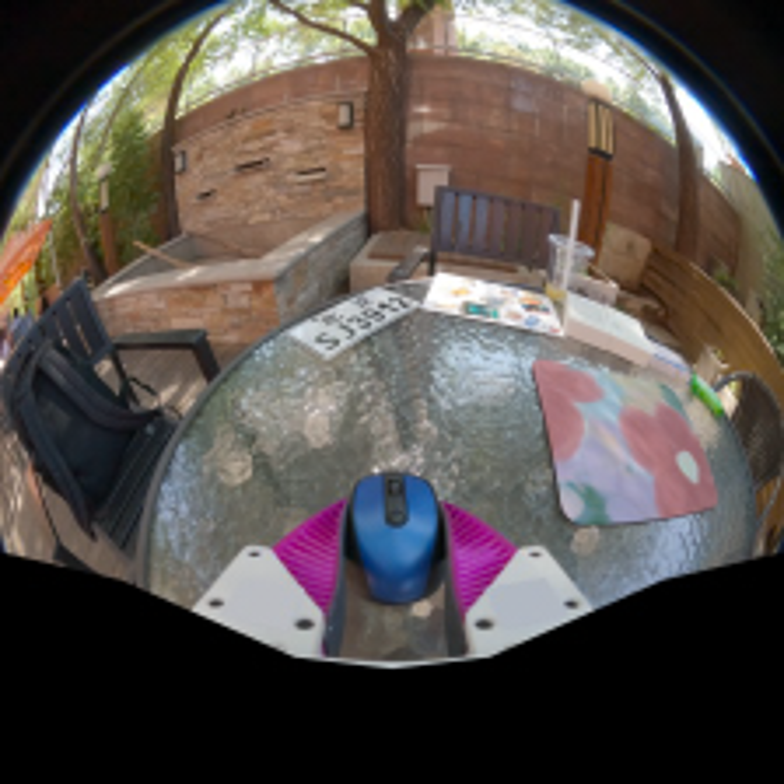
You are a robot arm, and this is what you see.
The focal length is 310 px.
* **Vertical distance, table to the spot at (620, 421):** 0.0 centimeters
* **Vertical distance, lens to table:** 19.7 centimeters
